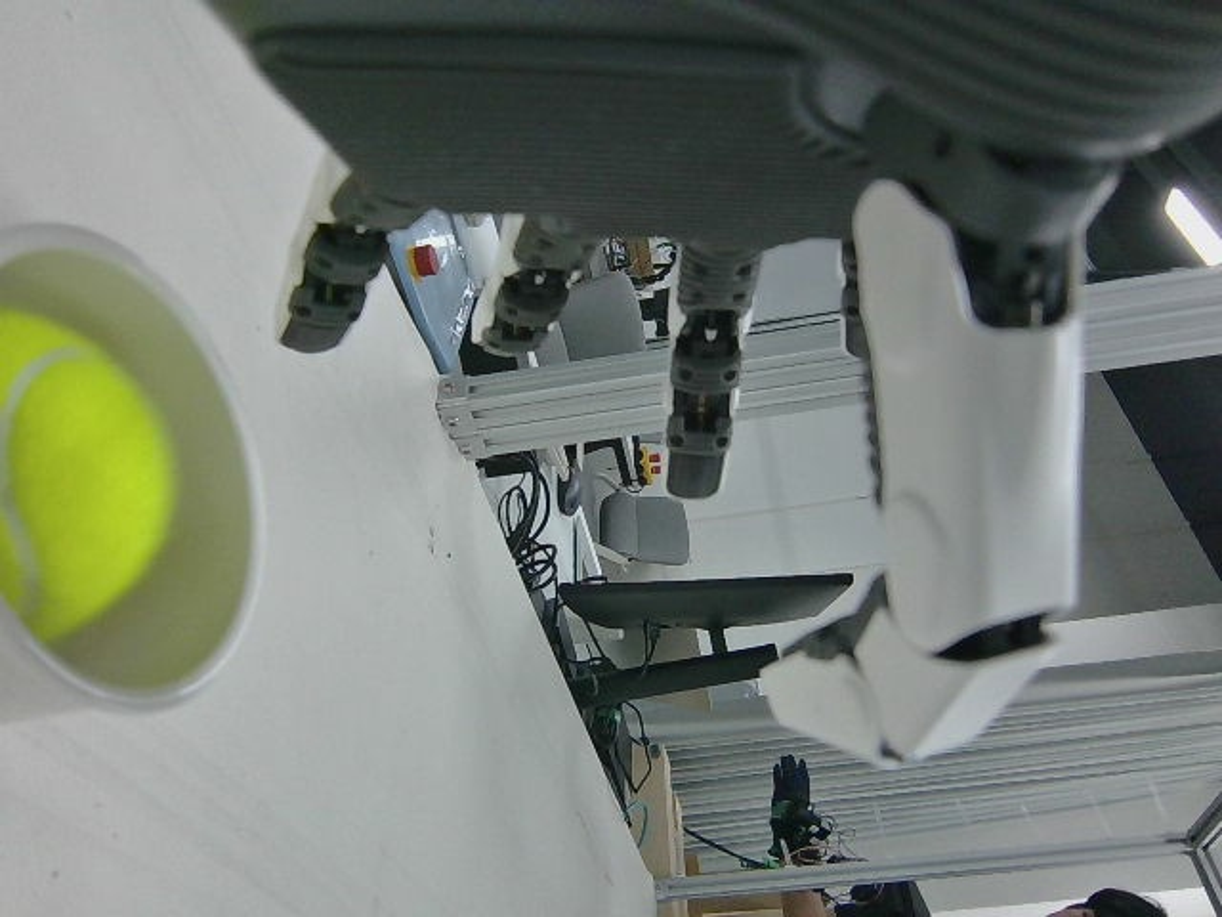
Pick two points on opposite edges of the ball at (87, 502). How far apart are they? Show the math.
Actual size ≈ 5.9 cm
Edge pixels: (87, 342), (87, 623)
Size in pixels = 623 - 342 = 281 px
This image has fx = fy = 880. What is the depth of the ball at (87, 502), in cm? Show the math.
Distance = focal length * actual size / size in pixels = 880 * 5.9 / 281 = 18.5 cm
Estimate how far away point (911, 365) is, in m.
0.077
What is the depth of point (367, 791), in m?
0.474
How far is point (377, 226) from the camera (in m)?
0.161
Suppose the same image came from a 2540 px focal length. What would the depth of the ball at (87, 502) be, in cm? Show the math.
Distance = focal length * actual size / size in pixels = 2540 * 5.9 / 281 = 53.3 cm
